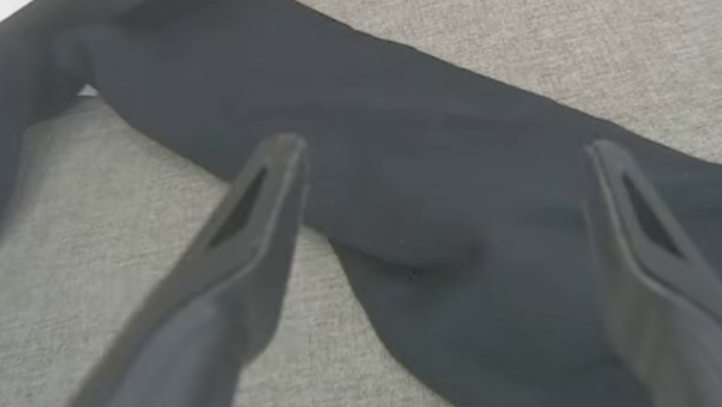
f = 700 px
Of the point at column 207, row 275 and the point at column 216, row 93, the one farther from the camera is the point at column 216, row 93.
The depth at the point at column 13, row 276 is 25.1 cm.
By my estimate, the point at column 475, row 390 is 18.5 cm from the camera.
For the point at column 338, row 216 versus the point at column 100, row 224, the deeper object is the point at column 100, row 224.
From where the picture was taken, the point at column 666, row 58 is about 22.0 cm away.
The point at column 207, row 275 and the point at column 216, row 93 are 17.5 cm apart.
